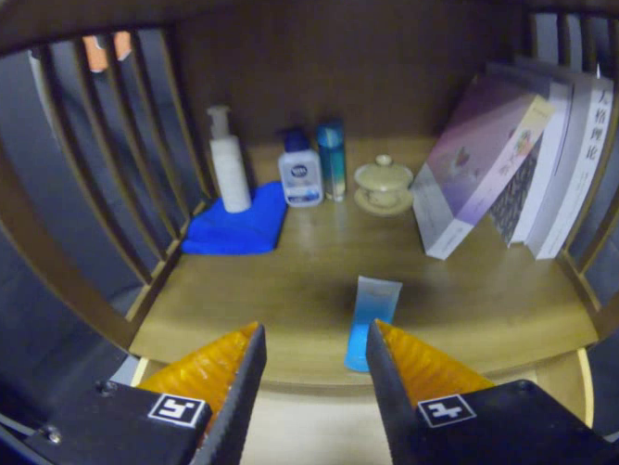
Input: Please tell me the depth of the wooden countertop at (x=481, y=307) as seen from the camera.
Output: That's 27 cm.
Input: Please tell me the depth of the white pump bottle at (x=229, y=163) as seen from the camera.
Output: That's 41 cm.
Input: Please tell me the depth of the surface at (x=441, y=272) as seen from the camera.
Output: That's 32 cm.
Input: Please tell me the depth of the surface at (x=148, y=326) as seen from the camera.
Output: That's 30 cm.
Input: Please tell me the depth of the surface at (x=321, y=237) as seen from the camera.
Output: That's 41 cm.
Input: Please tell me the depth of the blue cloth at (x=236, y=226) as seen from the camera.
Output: That's 42 cm.
